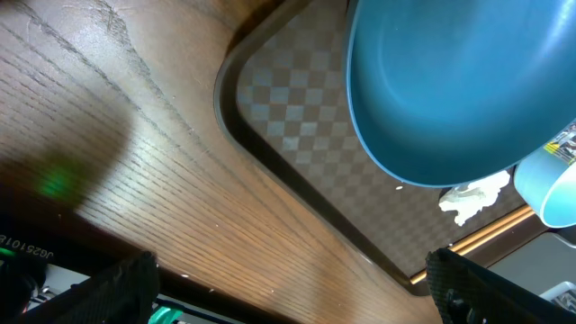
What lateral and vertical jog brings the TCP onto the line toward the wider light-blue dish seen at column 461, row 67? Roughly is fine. 5 inches right and 2 inches up to line up with the wider light-blue dish seen at column 461, row 67.
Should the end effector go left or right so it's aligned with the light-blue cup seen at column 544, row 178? Right, that's it.
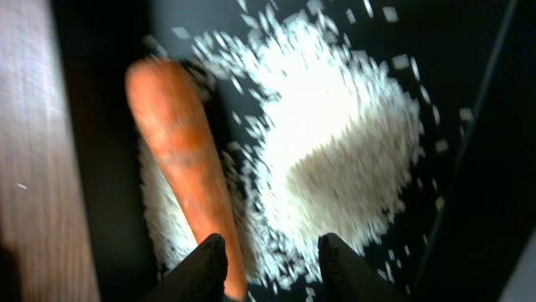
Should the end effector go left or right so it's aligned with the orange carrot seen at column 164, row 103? Left, that's it.
